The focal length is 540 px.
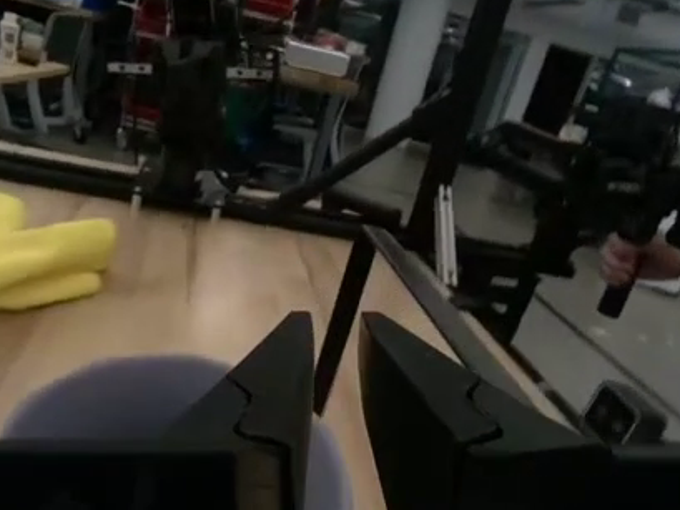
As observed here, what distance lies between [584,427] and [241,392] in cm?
46.8

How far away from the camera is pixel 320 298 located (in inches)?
23.38

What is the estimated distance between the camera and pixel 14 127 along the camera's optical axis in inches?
112.28

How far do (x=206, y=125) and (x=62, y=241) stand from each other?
301 millimetres

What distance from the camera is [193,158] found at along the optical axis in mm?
710

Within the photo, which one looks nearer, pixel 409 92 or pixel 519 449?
pixel 519 449

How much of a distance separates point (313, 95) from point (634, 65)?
11.310ft

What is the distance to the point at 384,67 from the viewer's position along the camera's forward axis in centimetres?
486.8

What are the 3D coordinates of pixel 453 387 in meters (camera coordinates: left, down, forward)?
(-0.015, 0.018, 0.074)

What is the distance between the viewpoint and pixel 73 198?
2.202 feet

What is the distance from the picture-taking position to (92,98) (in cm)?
342.4

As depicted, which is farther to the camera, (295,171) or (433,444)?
(295,171)

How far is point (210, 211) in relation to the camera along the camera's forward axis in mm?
749

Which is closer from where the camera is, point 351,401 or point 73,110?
point 351,401

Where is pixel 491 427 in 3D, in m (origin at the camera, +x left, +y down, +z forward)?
(-0.017, 0.020, 0.064)

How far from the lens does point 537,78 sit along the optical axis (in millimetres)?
4931

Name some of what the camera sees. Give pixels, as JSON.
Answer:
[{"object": "dark mug", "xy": [93, 419]}]

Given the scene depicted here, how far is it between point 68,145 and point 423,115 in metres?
2.953
